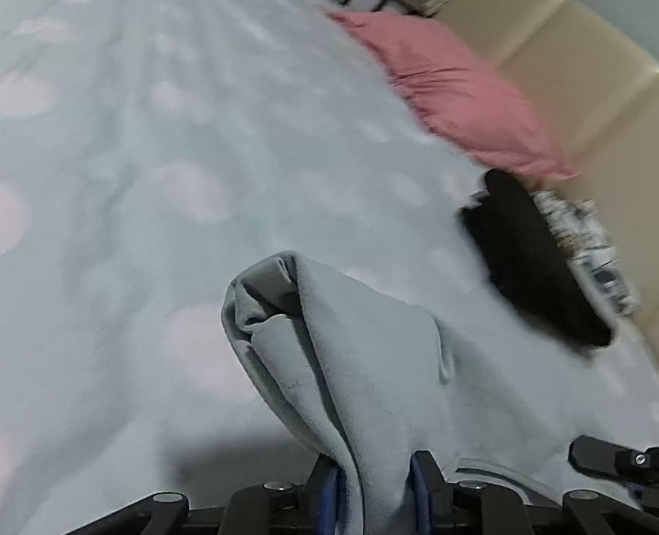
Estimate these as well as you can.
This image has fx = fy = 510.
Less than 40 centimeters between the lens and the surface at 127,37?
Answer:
nope
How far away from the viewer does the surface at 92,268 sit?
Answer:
28.3 centimeters
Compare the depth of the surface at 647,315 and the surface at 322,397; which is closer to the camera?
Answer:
the surface at 322,397
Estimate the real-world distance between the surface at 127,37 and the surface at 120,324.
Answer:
41.8 centimeters
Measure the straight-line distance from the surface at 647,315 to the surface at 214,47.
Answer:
103.7 centimeters
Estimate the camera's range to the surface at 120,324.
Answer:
27.0 centimeters
